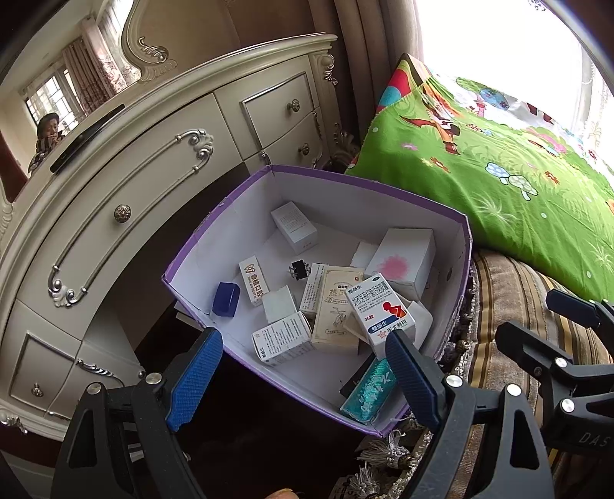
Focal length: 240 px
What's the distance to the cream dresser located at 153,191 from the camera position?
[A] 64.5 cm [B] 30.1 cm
B
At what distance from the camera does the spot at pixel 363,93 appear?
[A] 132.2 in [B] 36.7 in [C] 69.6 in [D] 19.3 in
D
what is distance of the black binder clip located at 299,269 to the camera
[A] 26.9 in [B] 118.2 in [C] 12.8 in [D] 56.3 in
C
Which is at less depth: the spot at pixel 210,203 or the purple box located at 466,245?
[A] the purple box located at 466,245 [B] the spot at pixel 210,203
A
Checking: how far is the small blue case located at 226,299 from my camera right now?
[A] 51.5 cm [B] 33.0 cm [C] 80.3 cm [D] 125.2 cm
B
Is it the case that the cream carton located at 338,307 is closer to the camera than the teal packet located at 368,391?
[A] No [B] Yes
A
